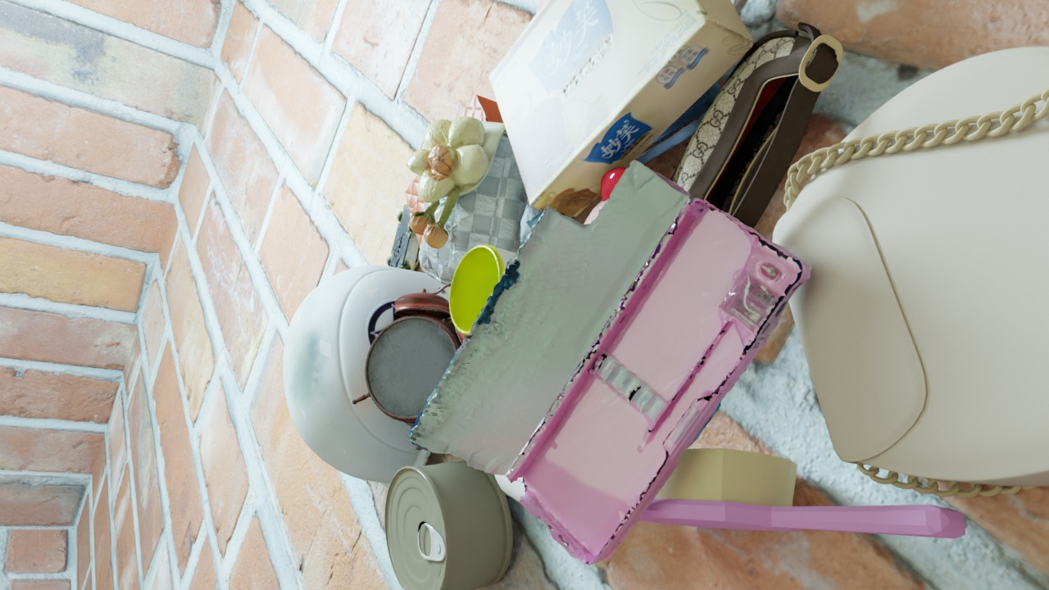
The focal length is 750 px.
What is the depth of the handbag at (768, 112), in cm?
50.5
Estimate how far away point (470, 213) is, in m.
0.69
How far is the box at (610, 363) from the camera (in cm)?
46.9
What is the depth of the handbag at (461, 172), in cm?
88.3
